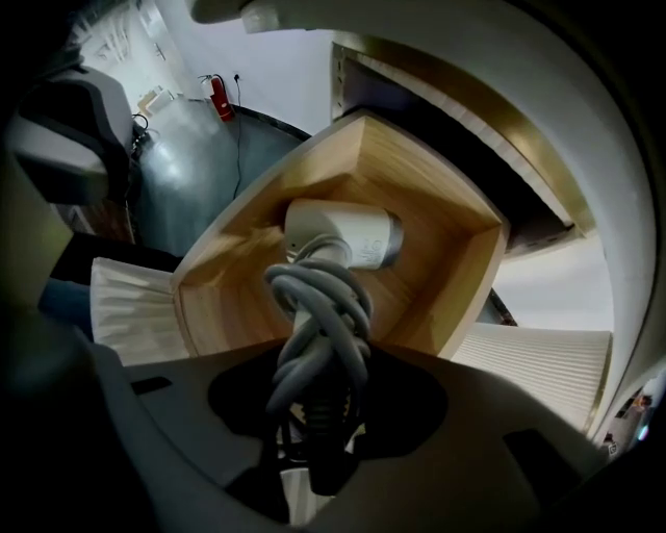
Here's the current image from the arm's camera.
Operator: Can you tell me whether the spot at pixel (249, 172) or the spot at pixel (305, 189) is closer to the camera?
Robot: spot at pixel (305, 189)
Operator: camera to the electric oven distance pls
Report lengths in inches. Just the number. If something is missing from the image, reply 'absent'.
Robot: absent
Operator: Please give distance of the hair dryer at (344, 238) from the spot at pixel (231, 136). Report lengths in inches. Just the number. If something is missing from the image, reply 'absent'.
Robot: 65.2
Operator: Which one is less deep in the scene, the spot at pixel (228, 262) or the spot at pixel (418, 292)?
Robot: spot at pixel (228, 262)
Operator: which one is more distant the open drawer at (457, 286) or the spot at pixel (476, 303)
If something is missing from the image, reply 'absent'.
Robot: open drawer at (457, 286)
